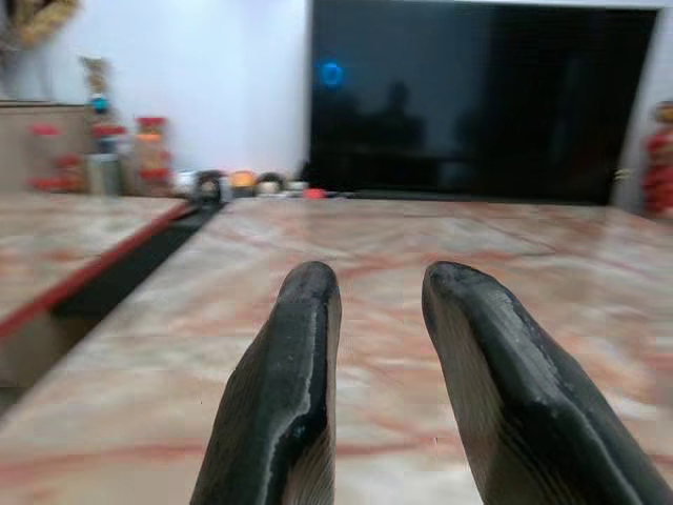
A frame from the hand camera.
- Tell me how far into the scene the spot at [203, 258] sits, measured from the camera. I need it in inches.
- ~23.5 inches
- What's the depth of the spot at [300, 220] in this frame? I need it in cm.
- ~81.7 centimetres
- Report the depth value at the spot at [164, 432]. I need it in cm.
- ~28.8 centimetres
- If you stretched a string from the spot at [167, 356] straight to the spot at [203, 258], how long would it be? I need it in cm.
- ~24.1 centimetres
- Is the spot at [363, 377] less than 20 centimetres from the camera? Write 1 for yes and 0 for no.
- 0
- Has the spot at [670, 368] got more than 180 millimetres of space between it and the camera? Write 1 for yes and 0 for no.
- 1
